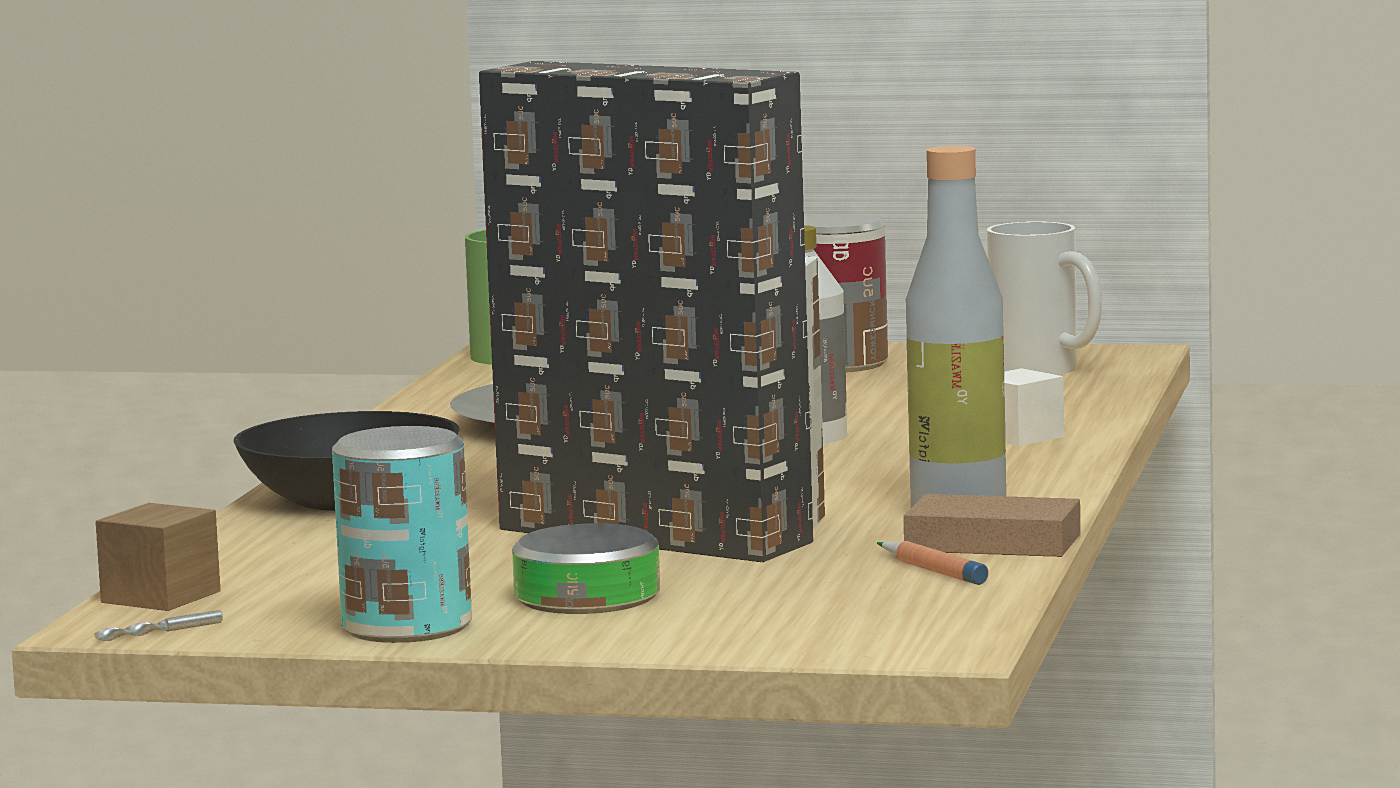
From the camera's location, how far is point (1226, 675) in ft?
16.87

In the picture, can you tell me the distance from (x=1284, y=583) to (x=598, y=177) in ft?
11.23

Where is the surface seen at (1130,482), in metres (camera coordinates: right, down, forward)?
(0.288, 0.059, 2.592)

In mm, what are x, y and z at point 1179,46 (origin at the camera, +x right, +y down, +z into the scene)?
(367, -266, 2966)

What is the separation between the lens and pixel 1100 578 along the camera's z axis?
3064 millimetres

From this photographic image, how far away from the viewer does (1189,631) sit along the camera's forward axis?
10.027 feet

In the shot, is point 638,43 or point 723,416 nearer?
point 723,416

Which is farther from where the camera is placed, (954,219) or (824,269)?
(824,269)

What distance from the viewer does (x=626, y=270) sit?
2.34 metres

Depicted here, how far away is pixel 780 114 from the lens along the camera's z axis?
7.534 ft

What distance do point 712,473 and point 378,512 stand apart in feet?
0.85

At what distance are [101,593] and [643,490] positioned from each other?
13.12 inches

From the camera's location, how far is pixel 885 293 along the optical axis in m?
2.91

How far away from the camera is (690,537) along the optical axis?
2.35m

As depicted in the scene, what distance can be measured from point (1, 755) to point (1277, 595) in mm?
1825

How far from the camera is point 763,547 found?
7.610 ft

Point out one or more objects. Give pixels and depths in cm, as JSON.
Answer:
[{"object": "box", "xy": [649, 302], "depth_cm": 233.2}, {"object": "can", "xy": [402, 533], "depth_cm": 215.1}]

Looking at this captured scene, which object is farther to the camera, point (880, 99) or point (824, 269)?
point (880, 99)
